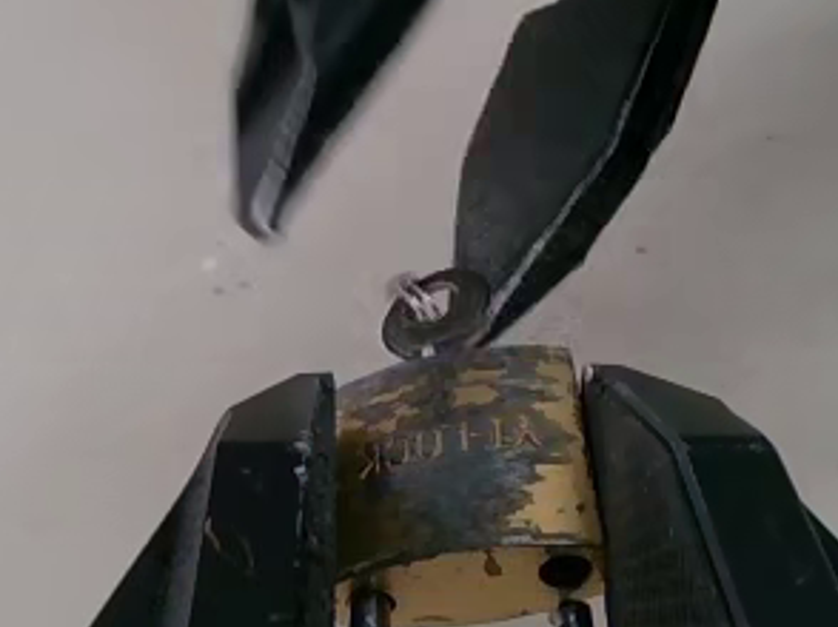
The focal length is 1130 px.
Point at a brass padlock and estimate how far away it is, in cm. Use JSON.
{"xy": [471, 517], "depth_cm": 8.7}
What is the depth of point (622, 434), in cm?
8.8
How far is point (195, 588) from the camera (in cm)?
6.7
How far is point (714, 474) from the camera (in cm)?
7.5
